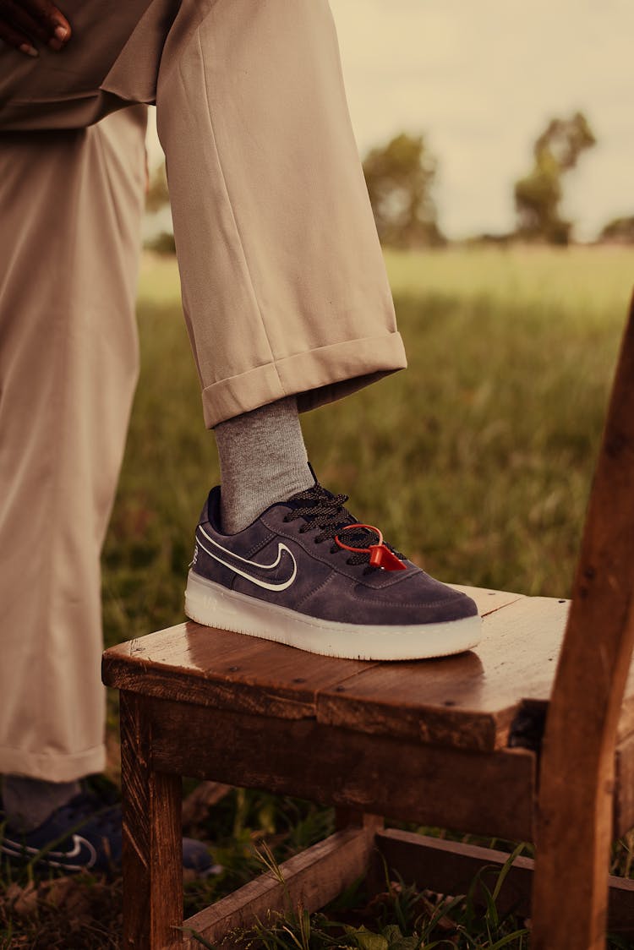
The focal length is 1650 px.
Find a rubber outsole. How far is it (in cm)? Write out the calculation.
Position in the image: (322, 630)
Opposite edges: (185, 605), (476, 645)
Size in the image = sqrt((476 - 185)**2 + (645 - 605)**2) = 294 px
True size ~ 29.1 cm
Distance from the camera = focal length * true size / size in the image = 1650 * 29.1 / 294 = 163.3 cm
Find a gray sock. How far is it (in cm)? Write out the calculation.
Position in the image: (260, 461)
Opposite edges: (232, 533), (287, 396)
Size in the image = sqrt((287 - 232)**2 + (533 - 396)**2) = 148 px
True size ~ 15.3 cm
Distance from the camera = focal length * true size / size in the image = 1650 * 15.3 / 148 = 170.6 cm
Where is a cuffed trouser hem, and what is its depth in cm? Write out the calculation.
Position in the image: (305, 376)
Opposite edges: (203, 406), (404, 350)
Size in the image = sqrt((404 - 203)**2 + (406 - 350)**2) = 209 px
True size ~ 20.9 cm
Distance from the camera = focal length * true size / size in the image = 1650 * 20.9 / 209 = 165.0 cm
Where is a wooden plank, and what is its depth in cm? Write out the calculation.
Position in the image: (351, 767)
Opposite edges: (154, 734), (530, 802)
Size in the image = sqrt((530 - 154)**2 + (802 - 734)**2) = 382 px
True size ~ 35.9 cm
Distance from the camera = focal length * true size / size in the image = 1650 * 35.9 / 382 = 155.1 cm
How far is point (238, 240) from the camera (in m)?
1.62
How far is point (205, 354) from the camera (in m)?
1.65
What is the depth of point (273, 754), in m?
1.59
